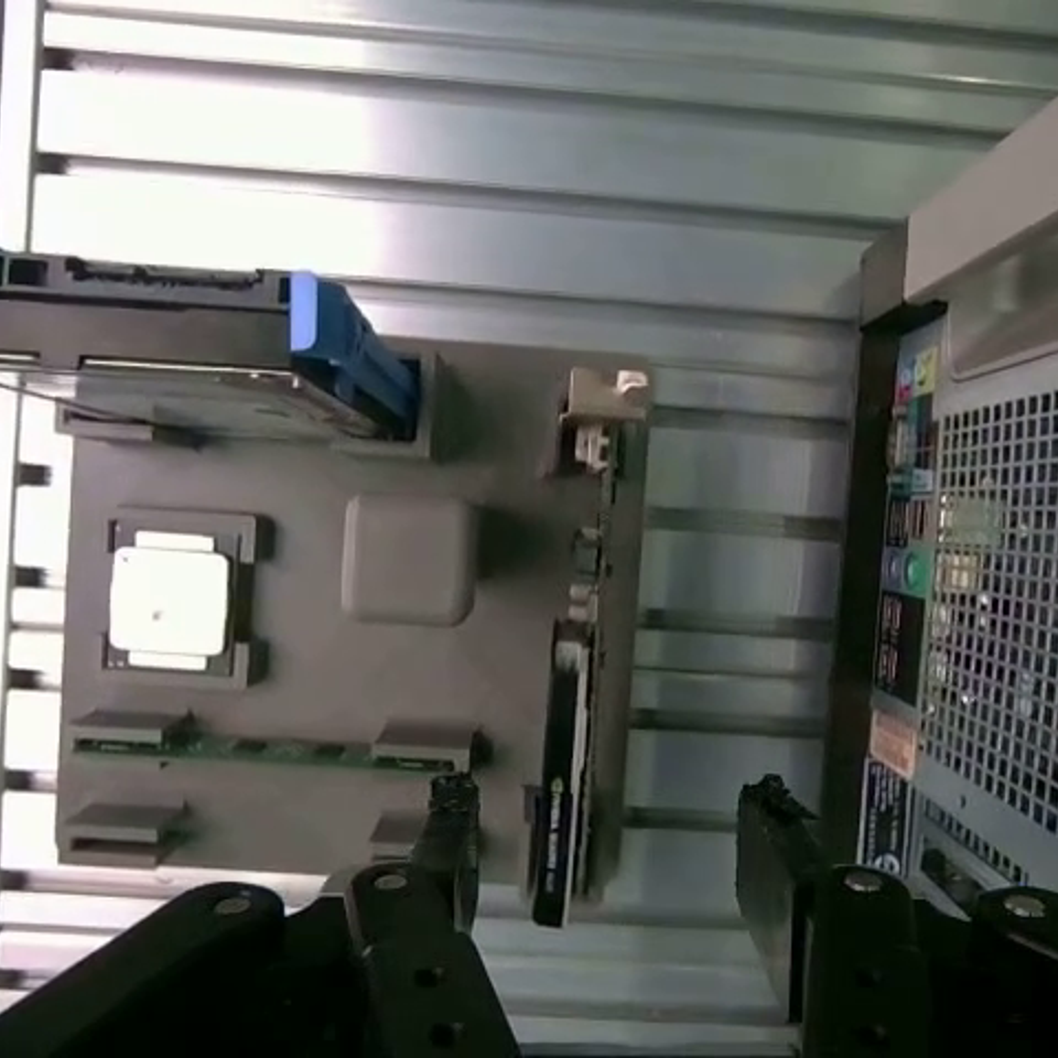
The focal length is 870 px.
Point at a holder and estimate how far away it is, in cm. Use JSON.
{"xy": [408, 558], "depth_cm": 19.4}
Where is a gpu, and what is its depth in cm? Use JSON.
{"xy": [567, 739], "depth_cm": 26.2}
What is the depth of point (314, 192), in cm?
33.7
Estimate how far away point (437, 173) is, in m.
0.337
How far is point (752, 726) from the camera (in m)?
0.347
